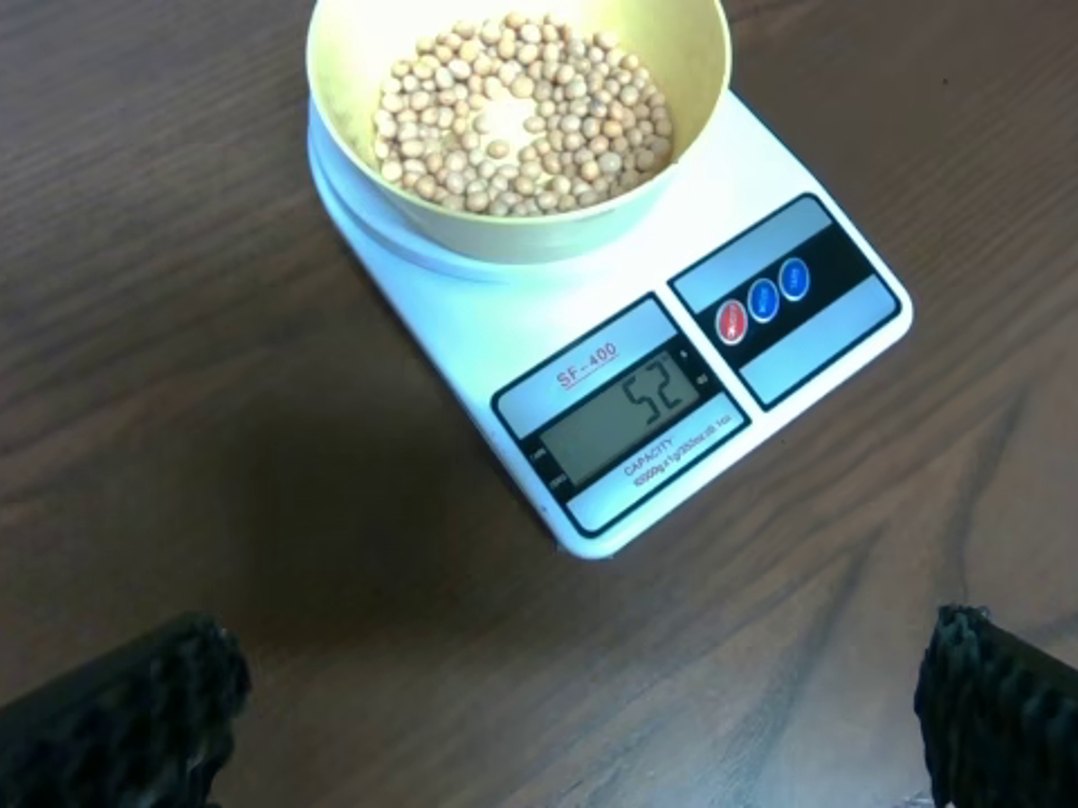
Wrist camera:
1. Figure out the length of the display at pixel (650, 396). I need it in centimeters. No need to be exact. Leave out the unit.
5
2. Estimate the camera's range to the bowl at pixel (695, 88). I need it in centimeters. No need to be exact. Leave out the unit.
22
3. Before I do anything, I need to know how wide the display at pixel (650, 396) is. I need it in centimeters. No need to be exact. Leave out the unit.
2
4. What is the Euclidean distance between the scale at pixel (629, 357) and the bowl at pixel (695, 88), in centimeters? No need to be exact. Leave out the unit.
9
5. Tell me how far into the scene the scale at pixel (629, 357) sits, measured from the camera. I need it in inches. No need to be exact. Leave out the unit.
10
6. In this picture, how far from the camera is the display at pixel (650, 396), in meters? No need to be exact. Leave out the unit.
0.24
